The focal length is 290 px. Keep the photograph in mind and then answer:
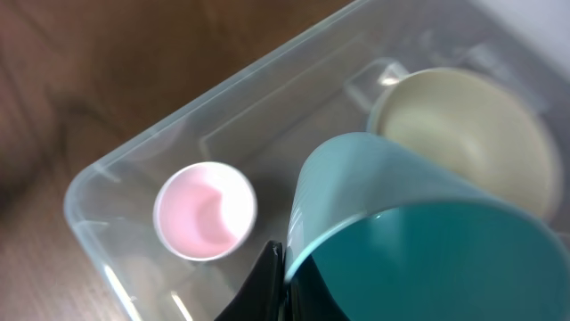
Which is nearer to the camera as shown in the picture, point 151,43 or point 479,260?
point 479,260

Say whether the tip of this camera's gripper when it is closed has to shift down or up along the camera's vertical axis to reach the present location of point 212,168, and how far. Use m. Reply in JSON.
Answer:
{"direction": "up", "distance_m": 0.027}

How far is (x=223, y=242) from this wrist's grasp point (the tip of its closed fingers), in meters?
0.196

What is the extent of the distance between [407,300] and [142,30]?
0.427 meters

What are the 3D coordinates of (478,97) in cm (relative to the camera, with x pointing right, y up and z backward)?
(19.3, 6.1, -28.2)

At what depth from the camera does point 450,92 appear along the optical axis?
28.3cm

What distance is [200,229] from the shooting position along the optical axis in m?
0.279

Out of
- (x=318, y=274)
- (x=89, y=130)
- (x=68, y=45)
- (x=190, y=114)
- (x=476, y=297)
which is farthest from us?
(x=68, y=45)

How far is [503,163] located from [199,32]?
0.391 meters

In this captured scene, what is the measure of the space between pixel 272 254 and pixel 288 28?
0.387 metres

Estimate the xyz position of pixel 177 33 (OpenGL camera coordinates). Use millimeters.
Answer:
(-142, 170, -389)

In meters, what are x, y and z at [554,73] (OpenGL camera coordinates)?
(0.237, 0.075, -0.250)

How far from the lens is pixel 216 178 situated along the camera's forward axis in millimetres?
255

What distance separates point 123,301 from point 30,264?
0.103 m

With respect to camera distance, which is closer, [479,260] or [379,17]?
[479,260]

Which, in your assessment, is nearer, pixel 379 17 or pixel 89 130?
pixel 379 17

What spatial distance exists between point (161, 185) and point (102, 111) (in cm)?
12.0

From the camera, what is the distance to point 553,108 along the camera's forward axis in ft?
0.867

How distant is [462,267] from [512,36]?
24.4 cm

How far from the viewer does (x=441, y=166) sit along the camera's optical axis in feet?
1.045

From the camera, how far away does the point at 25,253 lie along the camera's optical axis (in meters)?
0.291

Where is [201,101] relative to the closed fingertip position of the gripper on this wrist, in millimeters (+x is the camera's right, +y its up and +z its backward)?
(-59, 78, -118)

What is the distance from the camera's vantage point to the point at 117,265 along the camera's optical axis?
0.293 metres

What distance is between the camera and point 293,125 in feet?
1.174

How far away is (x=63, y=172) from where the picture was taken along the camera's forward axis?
1.047 ft

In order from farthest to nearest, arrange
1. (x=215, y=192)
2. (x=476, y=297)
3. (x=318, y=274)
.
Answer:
(x=215, y=192)
(x=476, y=297)
(x=318, y=274)

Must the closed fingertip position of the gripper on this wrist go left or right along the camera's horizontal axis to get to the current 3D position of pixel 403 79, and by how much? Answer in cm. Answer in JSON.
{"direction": "right", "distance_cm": 11.3}
